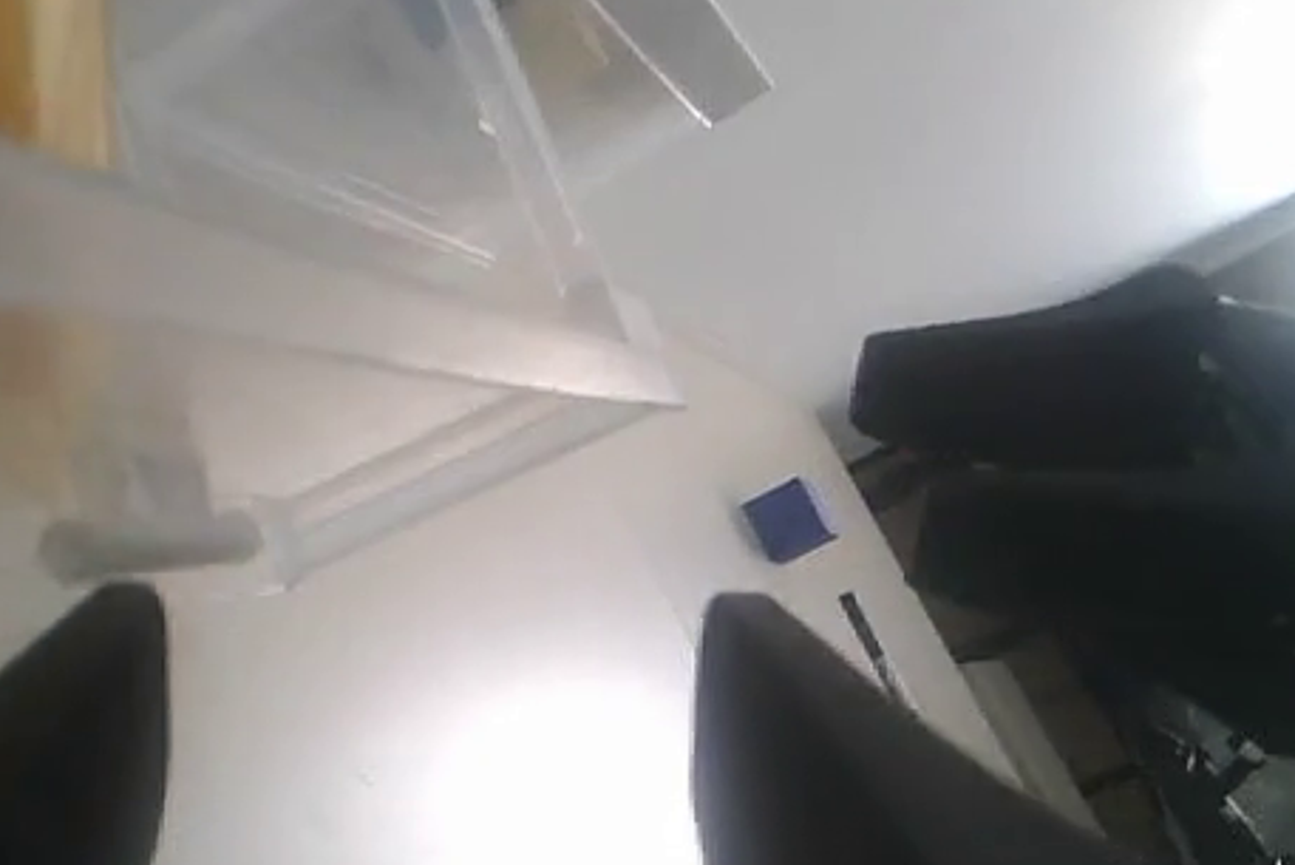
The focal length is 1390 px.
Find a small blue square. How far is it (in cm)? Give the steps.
Position in the image: (786, 517)
Edges: (771, 488), (803, 554)
Size in the image = √((803 − 771)² + (554 − 488)²) = 73 px
Real size ≈ 7.0 cm
Depth = focal length × real size / size in the image = 1390 × 7.0 / 73 = 133.3 cm
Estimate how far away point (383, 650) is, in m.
0.553
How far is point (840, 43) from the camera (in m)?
1.039
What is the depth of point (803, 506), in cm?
134.0
